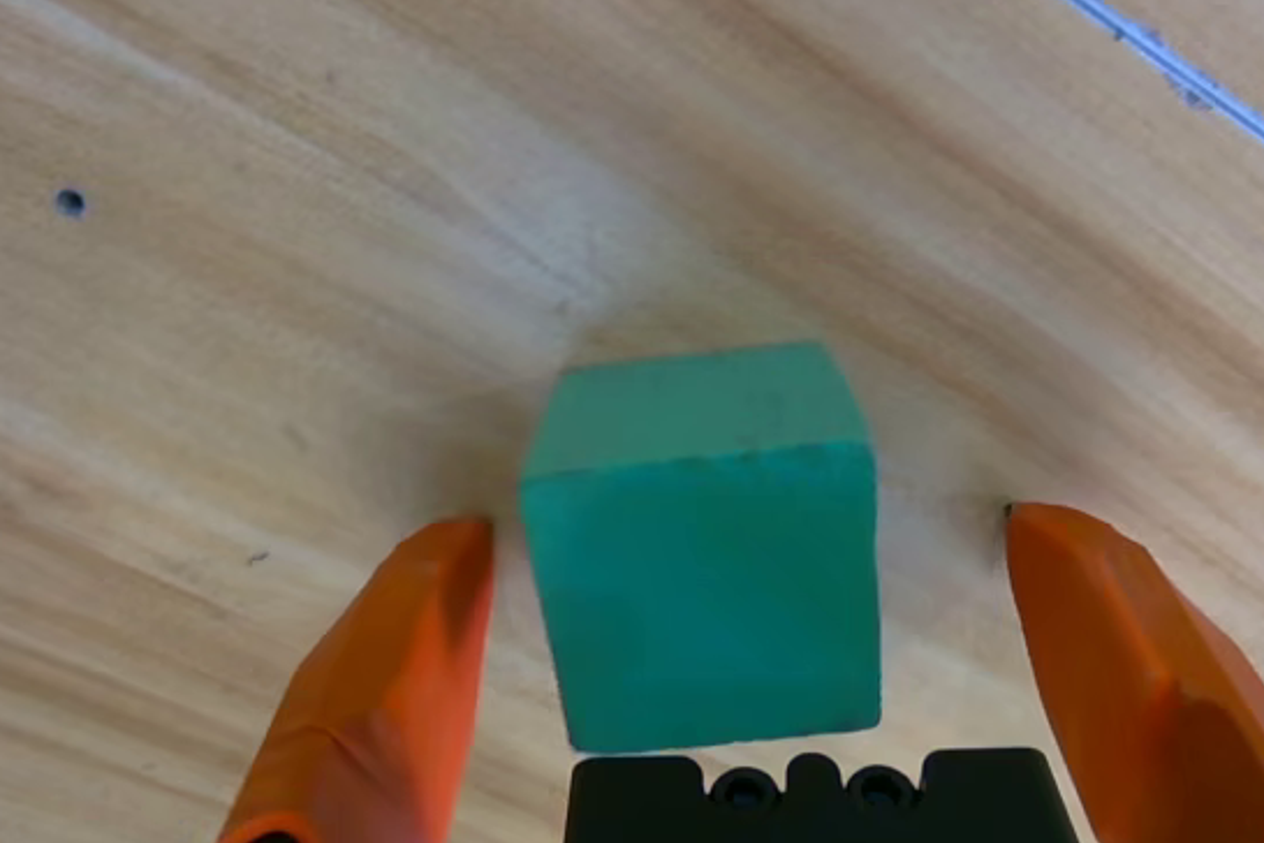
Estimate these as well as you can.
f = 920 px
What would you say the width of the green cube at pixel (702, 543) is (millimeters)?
39mm
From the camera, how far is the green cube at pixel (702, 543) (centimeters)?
10.4cm
